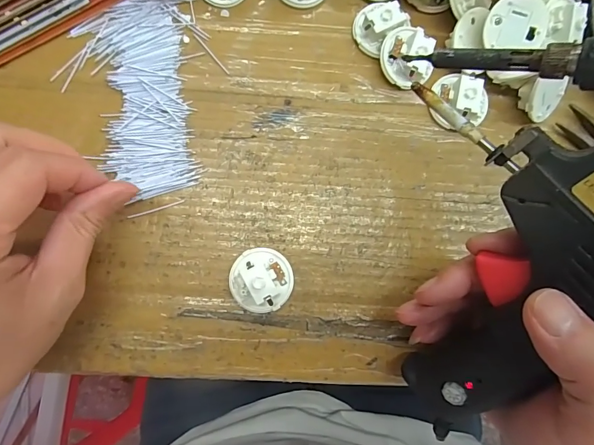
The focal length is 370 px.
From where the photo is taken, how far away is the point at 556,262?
15.1cm

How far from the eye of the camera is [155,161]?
0.23 metres

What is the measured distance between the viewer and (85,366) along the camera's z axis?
0.22 meters

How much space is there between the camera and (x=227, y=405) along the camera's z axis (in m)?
0.38

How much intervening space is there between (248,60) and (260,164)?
0.07 m

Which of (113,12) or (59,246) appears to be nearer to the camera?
(59,246)

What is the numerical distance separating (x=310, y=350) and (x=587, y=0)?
28.2 centimetres

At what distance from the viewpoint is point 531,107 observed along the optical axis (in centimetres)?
23.5

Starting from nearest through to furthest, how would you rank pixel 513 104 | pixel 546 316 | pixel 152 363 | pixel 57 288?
1. pixel 546 316
2. pixel 57 288
3. pixel 152 363
4. pixel 513 104

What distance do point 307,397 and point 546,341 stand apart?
29.7cm

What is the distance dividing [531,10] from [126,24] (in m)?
0.25

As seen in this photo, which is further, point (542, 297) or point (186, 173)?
point (186, 173)

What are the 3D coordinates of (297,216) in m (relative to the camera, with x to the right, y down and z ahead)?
(0.000, -0.004, 0.239)

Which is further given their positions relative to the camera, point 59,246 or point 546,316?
point 59,246

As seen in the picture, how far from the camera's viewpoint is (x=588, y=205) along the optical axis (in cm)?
14.0

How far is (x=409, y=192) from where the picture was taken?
0.805ft

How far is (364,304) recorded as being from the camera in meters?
0.24

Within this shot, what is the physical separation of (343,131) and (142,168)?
131 millimetres

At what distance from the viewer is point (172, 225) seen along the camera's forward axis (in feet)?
0.77

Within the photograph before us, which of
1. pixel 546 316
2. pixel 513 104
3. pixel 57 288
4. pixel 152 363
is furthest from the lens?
pixel 513 104

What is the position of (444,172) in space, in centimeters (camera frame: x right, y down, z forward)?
(9.7, -3.3, 24.7)

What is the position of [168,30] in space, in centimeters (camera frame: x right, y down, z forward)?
(-8.5, -12.7, 24.2)

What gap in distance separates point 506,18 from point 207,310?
25.3cm
